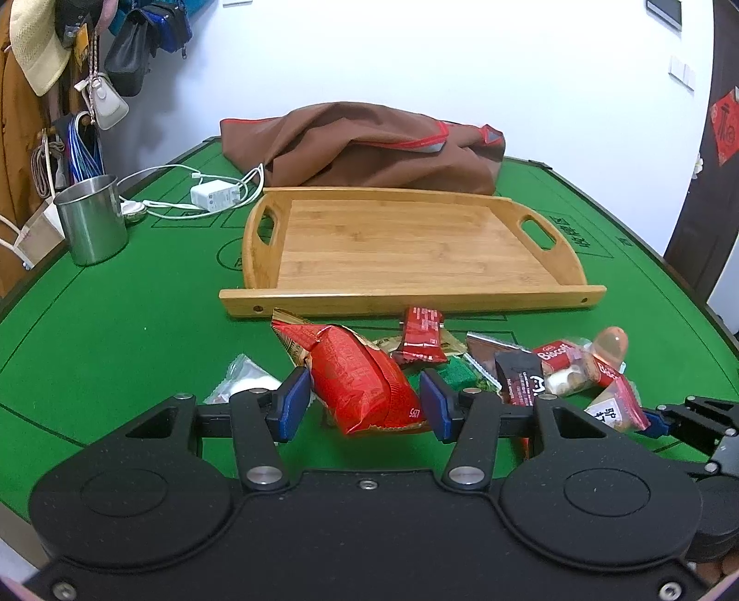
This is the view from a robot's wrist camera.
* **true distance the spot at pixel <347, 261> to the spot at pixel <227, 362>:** 15.6 cm
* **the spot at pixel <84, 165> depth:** 55.0 cm
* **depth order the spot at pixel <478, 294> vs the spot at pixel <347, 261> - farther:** the spot at pixel <347, 261>
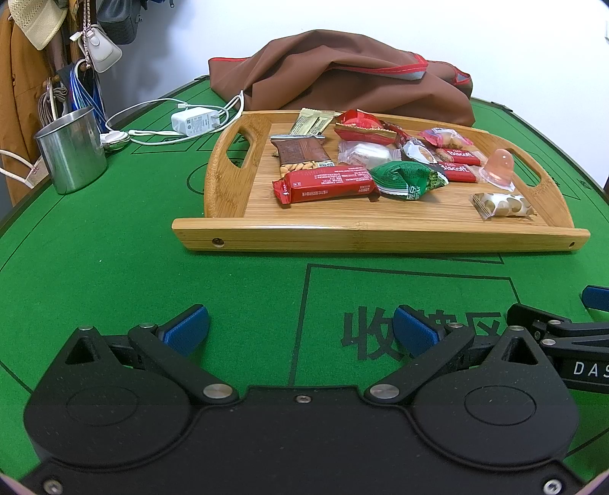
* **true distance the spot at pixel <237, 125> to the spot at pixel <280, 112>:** 9.7 cm
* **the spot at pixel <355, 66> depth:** 32.0 cm
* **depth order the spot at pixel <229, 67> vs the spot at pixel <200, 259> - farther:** the spot at pixel <229, 67>
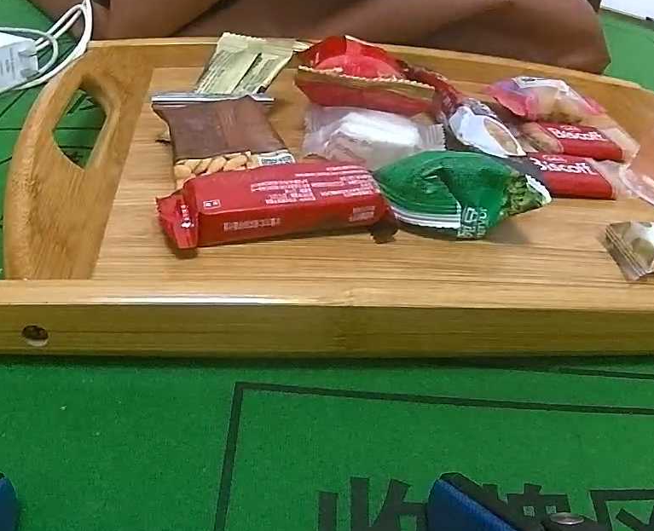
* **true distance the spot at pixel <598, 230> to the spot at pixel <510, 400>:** 11.1 cm
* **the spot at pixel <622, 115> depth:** 38.4 cm
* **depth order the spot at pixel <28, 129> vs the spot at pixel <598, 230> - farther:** the spot at pixel <598, 230>
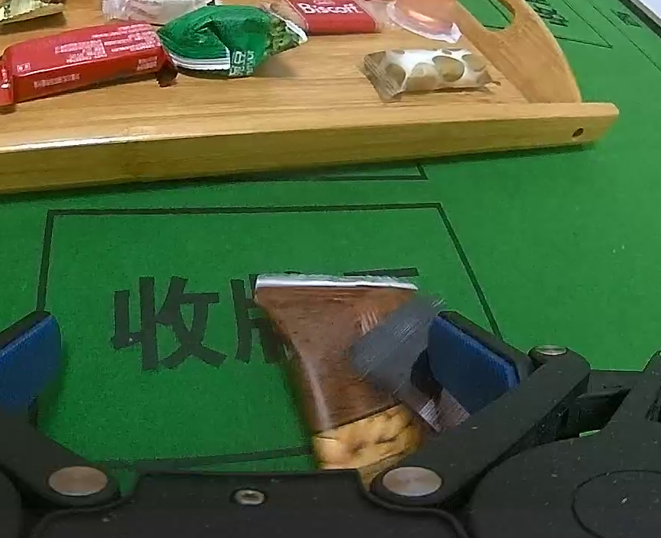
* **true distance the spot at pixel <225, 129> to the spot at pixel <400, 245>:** 8.0 cm
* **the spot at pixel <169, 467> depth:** 14.7 cm
